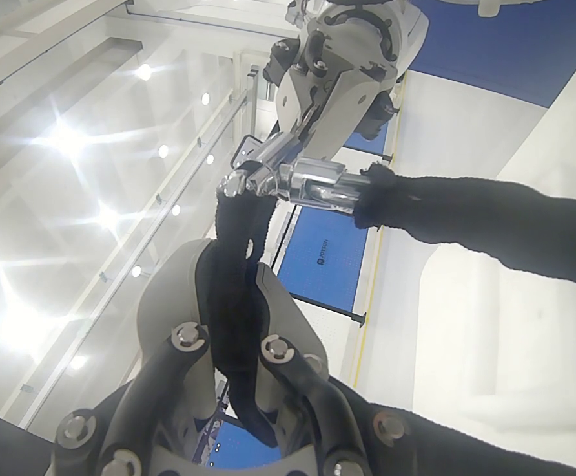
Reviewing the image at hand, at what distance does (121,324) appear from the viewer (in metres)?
3.874

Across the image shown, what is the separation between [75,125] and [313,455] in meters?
4.850

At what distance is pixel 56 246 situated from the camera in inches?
134.47

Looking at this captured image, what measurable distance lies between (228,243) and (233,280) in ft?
0.046

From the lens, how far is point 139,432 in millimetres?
61

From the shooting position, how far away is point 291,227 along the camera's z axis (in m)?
4.006

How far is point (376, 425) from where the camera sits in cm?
7.2

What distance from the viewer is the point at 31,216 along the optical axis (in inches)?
127.58

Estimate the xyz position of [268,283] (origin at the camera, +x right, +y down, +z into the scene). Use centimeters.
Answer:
(-0.7, 1.8, 12.0)

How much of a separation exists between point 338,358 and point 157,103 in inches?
174.74

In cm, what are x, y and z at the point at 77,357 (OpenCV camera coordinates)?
(-262.5, 148.2, 337.0)

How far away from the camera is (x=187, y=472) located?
0.181 ft

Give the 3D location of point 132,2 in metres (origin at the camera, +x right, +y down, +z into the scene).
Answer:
(-2.380, -3.658, 4.653)

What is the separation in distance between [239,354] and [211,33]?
5587 millimetres

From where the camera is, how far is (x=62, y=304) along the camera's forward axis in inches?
134.51

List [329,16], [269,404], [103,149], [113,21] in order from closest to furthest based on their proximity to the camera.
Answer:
[269,404]
[329,16]
[103,149]
[113,21]

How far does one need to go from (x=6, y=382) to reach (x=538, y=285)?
459.9cm

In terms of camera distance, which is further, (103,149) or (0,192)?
(103,149)

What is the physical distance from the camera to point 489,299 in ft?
1.446

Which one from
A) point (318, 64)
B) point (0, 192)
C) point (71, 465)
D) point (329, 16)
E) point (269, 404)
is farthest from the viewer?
point (0, 192)

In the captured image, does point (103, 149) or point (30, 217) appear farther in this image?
point (103, 149)

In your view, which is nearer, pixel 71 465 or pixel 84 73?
pixel 71 465

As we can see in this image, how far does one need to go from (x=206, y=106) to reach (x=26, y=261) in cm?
384.1
